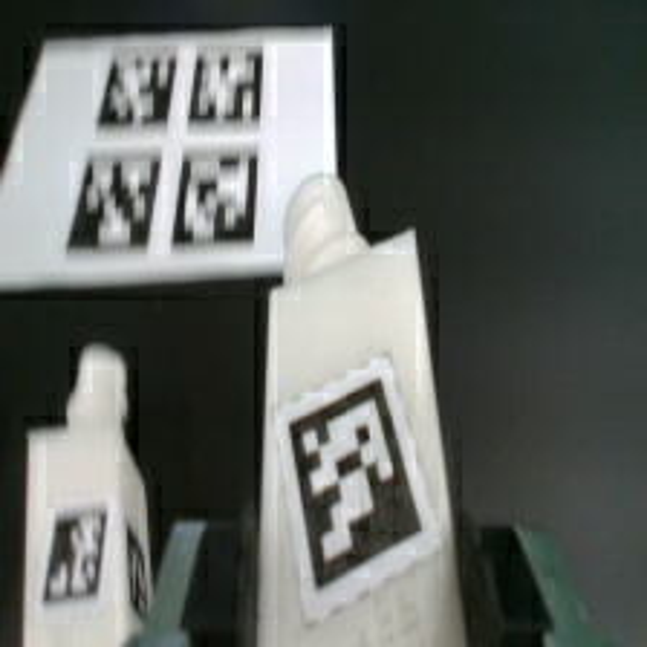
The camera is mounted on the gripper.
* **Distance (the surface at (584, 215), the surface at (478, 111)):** 7cm.
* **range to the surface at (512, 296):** 25cm.
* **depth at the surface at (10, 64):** 33cm.
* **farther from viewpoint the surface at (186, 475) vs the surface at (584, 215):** The surface at (584, 215).
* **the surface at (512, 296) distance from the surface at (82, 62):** 30cm.
